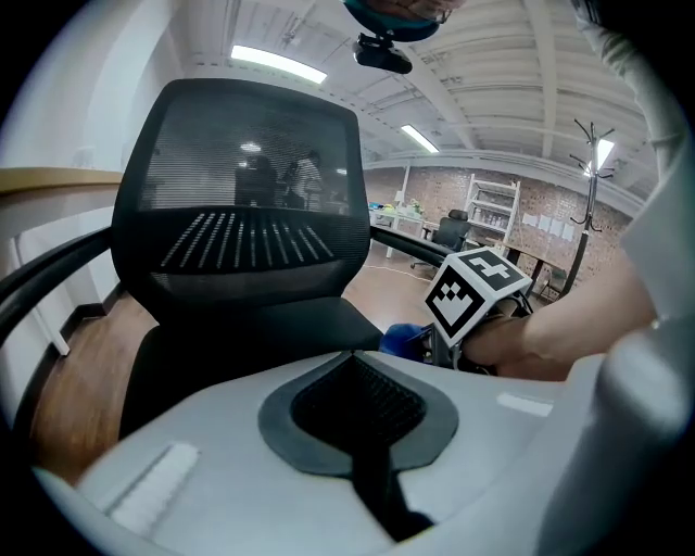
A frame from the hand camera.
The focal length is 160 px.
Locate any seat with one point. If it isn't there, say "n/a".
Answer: <251, 337>
